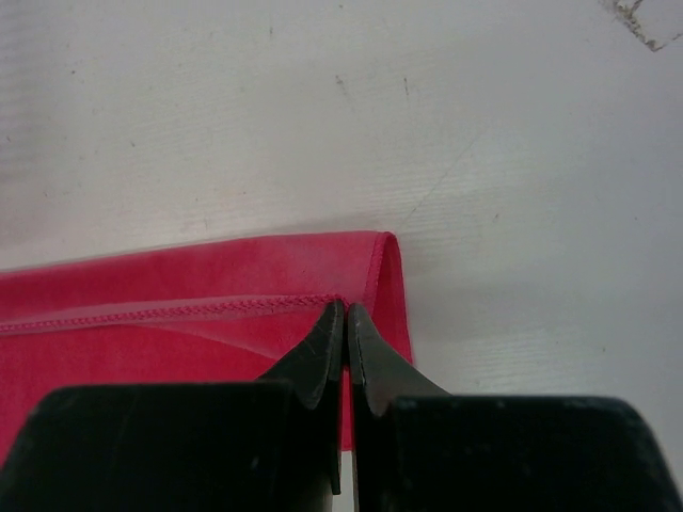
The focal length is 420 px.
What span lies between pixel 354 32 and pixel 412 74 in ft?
0.152

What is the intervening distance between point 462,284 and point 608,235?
0.087 metres

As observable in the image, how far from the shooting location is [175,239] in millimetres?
289

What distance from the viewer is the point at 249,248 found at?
10.03 inches

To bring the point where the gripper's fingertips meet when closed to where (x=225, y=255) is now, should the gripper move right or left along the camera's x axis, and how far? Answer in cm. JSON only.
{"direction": "left", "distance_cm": 7.4}

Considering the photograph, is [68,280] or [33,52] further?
[33,52]

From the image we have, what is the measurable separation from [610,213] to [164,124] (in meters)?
0.290

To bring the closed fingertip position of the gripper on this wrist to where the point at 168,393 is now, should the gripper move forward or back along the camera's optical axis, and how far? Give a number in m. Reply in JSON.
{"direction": "back", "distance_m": 0.116}

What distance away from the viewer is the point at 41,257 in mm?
309

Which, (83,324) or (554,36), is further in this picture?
(83,324)

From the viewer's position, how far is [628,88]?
0.771 feet

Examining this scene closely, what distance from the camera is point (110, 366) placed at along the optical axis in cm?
27.4

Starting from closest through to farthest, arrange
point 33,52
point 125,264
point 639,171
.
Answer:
point 639,171 → point 125,264 → point 33,52

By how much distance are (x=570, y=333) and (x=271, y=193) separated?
0.663 ft

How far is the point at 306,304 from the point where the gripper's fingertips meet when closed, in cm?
7.2

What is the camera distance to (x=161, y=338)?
26.3 centimetres

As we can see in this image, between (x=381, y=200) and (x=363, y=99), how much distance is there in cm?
6.4

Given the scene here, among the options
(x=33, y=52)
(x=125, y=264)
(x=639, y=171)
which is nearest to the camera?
(x=639, y=171)

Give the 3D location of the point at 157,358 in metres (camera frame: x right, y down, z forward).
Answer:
(-0.123, 0.061, 0.266)

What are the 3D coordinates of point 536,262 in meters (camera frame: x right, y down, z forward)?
(0.109, 0.000, 0.246)

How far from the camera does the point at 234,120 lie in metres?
0.279

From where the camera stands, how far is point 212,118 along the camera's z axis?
0.282 m

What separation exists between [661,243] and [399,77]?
0.180 m

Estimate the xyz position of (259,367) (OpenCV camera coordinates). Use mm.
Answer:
(-54, 62, 250)

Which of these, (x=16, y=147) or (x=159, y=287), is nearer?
(x=159, y=287)

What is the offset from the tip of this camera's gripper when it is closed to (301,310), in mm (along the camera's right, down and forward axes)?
(-24, 7, 71)

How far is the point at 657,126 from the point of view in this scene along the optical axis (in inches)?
9.16
